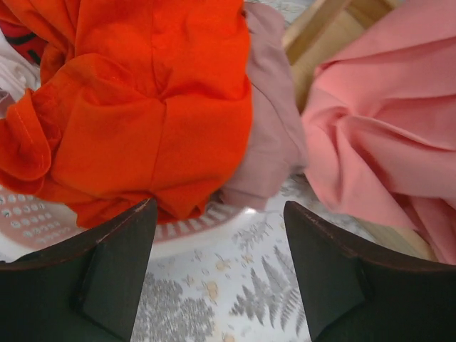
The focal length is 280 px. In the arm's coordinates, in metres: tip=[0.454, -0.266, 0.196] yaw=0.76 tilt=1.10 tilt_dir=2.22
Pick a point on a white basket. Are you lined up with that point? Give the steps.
White basket: at (35, 226)
Where the gripper would land, going straight down: (193, 217)
Error right in the image: about -0.133 m
Error up in the image: about -0.010 m
Image right, in the arm's axes = (cos(yaw), sin(yaw)) = (cos(0.76), sin(0.76)) = (0.725, 0.689)
Image up, in the arm's axes = (-sin(yaw), cos(yaw)) = (-0.689, 0.725)
Move = error right * image right + error up * image up = -0.133 * (0.725, 0.689) + (-0.010) * (-0.689, 0.725) = (-0.090, -0.099) m
Target = tip + move = (0.454, -0.266) + (-0.090, -0.099) = (0.364, -0.365) m
Distance to move = sqrt((-0.090)^2 + (-0.099)^2) = 0.134 m
Lined up (within 0.02 m)? 0.134 >= 0.02, so no
